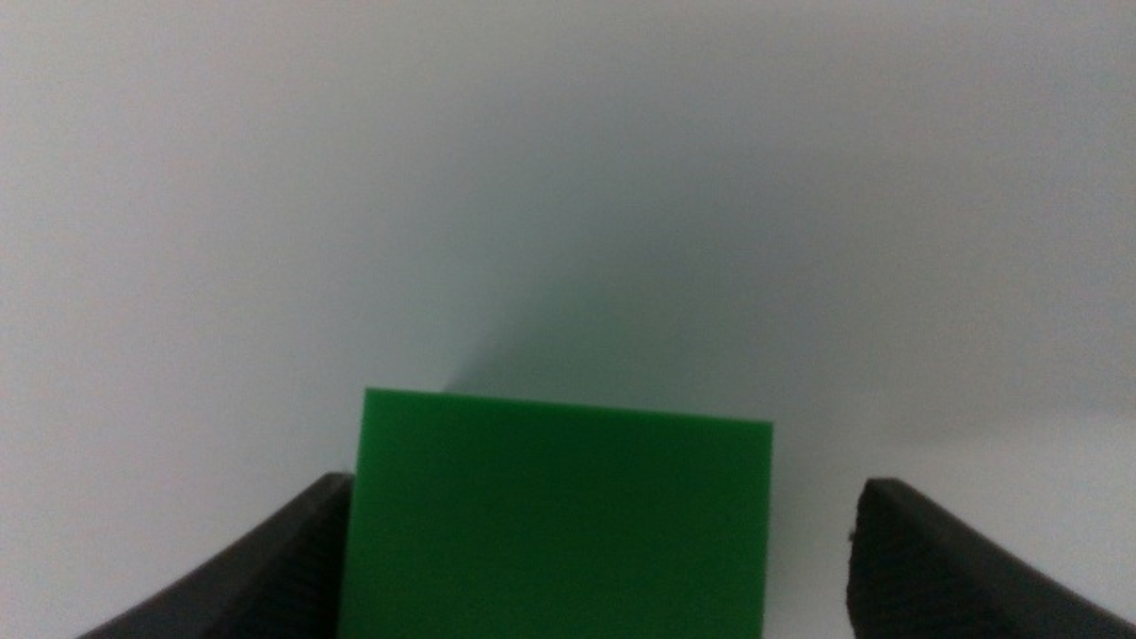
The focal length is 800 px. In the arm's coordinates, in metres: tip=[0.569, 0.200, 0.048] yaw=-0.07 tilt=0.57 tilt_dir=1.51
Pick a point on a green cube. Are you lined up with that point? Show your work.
Green cube: at (567, 515)
Spot straight below the gripper: (605, 540)
Gap right in the picture ≈ -0.006 m
Gap up in the picture ≈ 0.004 m
Picture right, in the arm's axes = (cos(yaw), sin(yaw)) = (cos(-0.07), sin(-0.07)) = (0.998, -0.070)
Picture up, in the arm's axes = (-sin(yaw), cos(yaw)) = (0.070, 0.998)
Move = gap right · picture right + gap up · picture up = -0.006 · (0.998, -0.070) + 0.004 · (0.070, 0.998) = (-0.006, 0.004) m
Target = tip + move = (0.569, 0.200) + (-0.006, 0.004) = (0.563, 0.204) m
Distance to move = √((-0.006)² + 0.004²) = 0.007 m
Lined up (within 0.02 m)? 0.007 < 0.02, so yes
